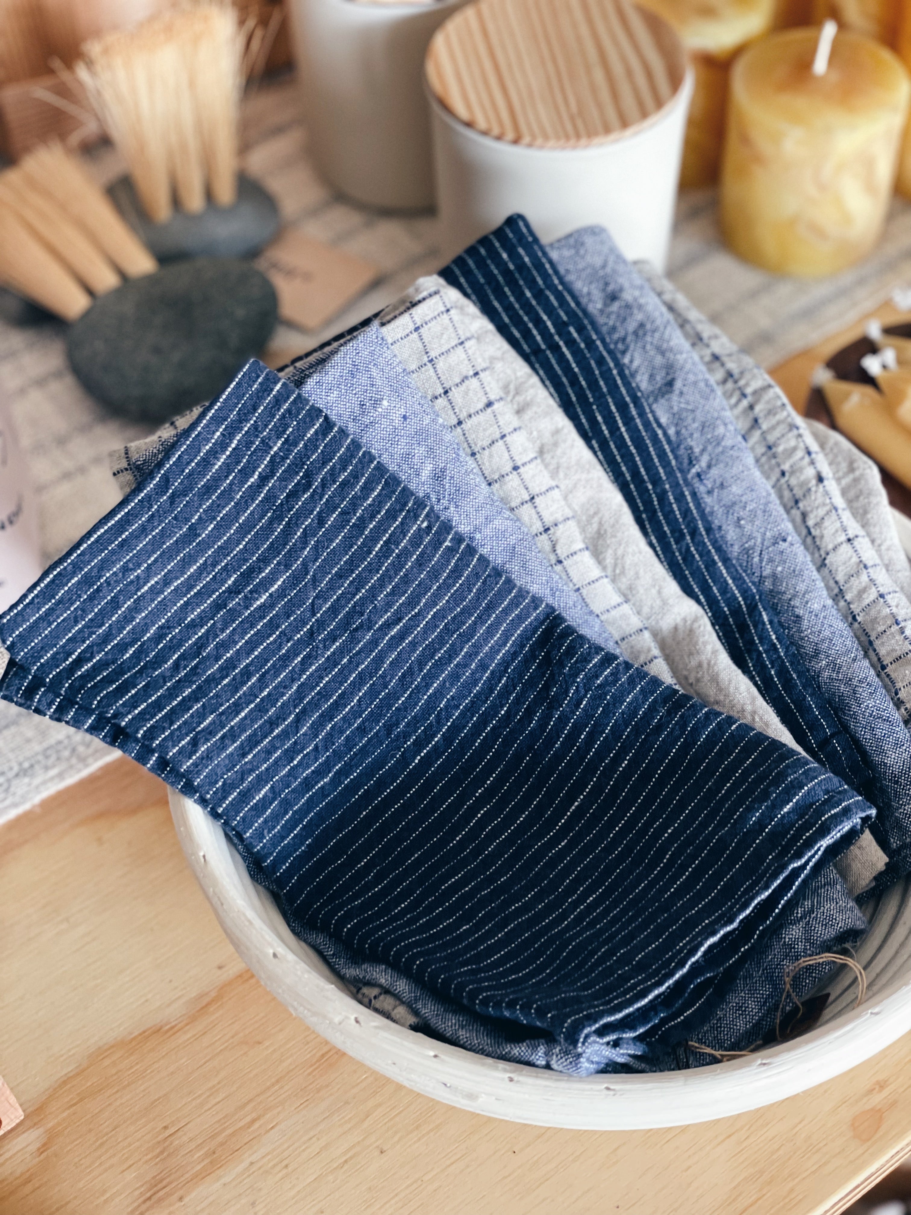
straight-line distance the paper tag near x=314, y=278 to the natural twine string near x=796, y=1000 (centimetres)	47
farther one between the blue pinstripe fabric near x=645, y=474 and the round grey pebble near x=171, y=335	round grey pebble
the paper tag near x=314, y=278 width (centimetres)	5
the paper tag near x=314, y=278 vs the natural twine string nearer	natural twine string
